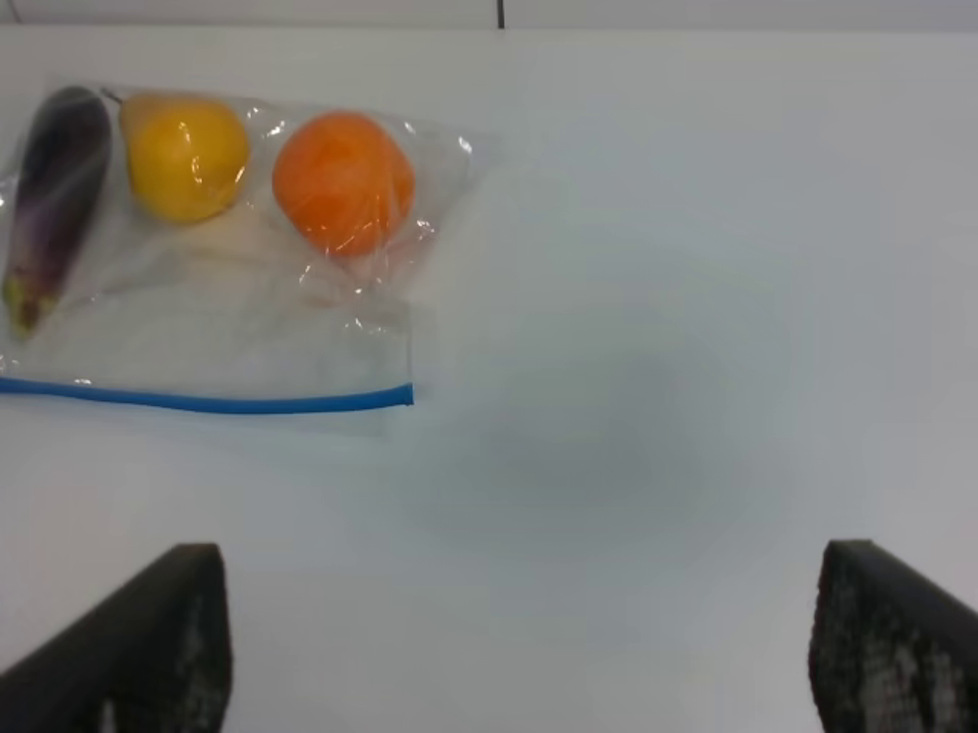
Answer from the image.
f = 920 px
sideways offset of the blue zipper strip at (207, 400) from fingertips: 5.6 inches to the left
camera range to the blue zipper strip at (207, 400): 18.2 inches
